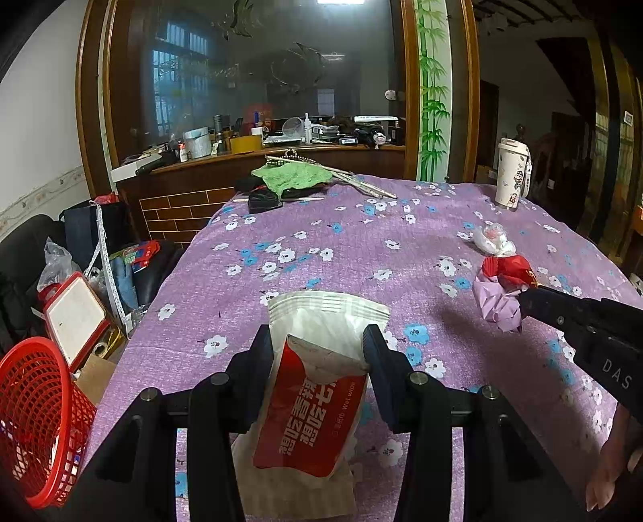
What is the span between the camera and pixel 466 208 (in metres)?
0.472

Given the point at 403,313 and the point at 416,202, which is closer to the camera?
the point at 403,313

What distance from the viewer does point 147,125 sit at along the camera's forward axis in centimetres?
81.8

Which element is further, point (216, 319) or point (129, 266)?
point (129, 266)

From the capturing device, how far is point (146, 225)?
90.6 cm

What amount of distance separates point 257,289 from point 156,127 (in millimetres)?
1116

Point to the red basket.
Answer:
(36, 416)

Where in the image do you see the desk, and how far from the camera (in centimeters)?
[322,240], 34.9 centimeters

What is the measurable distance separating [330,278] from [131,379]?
9.24 inches

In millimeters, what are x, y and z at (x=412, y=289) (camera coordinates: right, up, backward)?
(101, -24, -256)

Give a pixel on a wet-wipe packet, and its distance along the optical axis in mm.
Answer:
(314, 401), 86 mm

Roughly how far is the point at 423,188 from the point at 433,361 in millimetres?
535

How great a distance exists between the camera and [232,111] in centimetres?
78.3

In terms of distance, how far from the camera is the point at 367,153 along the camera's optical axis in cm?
73.6

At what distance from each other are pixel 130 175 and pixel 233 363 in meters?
1.019

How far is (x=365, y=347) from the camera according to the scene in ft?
0.368

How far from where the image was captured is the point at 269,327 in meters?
0.111

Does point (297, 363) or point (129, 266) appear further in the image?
point (129, 266)

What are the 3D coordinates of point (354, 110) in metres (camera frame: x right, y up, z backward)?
(0.133, 0.592, -0.791)

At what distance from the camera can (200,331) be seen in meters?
0.210
